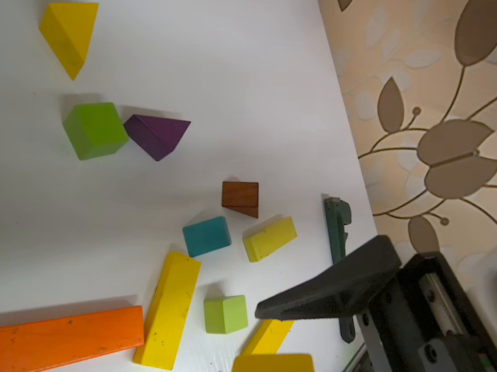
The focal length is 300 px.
Q1. the yellow bar located at (177, 282) how wide
I need it in millimeters.
A1. 32

Q2. How far away from the viewer does the orange bar located at (35, 347) sit (millimeters)?
A2. 183

